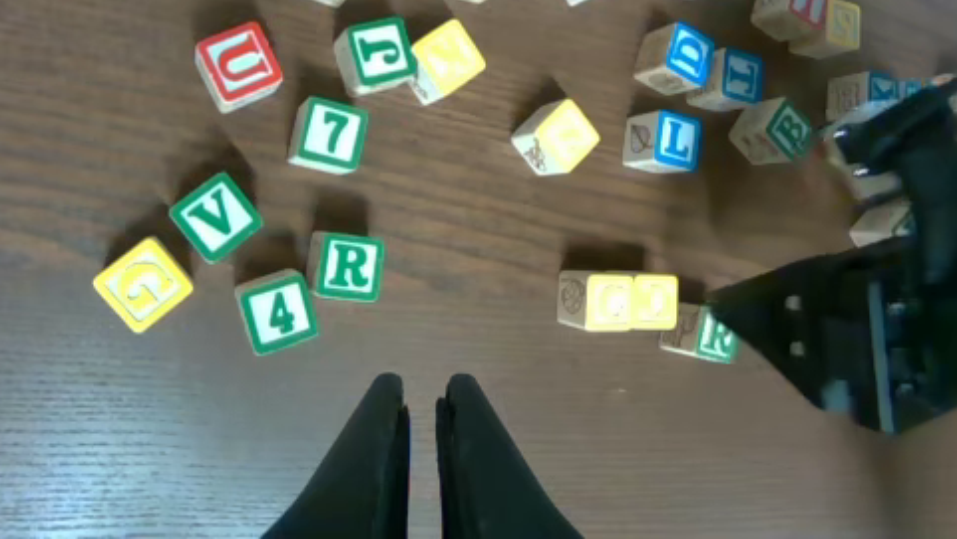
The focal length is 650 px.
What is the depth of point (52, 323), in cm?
28.9
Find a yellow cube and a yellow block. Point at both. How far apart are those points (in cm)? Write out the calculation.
Yellow cube: pixel (448, 60), depth ≈ 32.6 cm
Yellow block: pixel (568, 138), depth ≈ 34.8 cm
Difference across the image ≈ 7.5 cm
Depth difference = 34.8 − 32.6 = 2.2 cm
Total distance = √(difference across the image² + depth difference²) = √(7.5² + 2.2²) = 7.8 cm
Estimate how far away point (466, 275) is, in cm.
35.7
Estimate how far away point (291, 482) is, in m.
0.320
